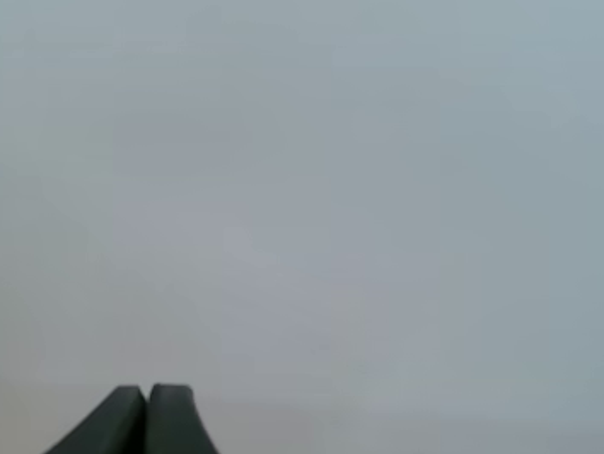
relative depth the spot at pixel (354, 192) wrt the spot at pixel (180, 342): -76 millimeters
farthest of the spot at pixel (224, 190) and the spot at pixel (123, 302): the spot at pixel (123, 302)
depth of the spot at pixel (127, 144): 251 millimeters
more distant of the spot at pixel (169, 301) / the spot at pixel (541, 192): the spot at pixel (169, 301)
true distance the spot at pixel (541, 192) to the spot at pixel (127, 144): 148 millimeters
